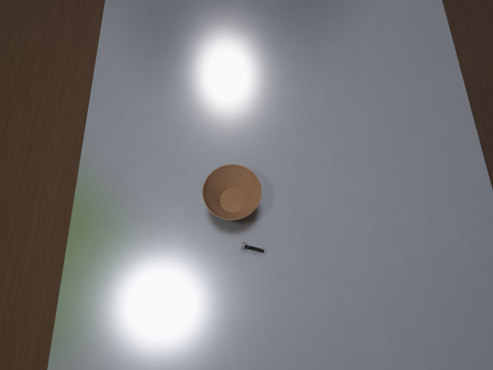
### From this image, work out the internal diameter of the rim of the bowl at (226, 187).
12.9 cm.

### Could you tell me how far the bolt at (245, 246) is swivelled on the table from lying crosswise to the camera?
14°.

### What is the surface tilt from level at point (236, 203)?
0°.

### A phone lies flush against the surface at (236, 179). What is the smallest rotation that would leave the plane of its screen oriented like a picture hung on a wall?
34°.

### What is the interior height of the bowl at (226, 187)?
5.8 cm.

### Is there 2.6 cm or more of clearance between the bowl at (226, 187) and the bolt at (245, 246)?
Yes.

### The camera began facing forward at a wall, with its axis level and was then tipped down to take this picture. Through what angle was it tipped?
68°.

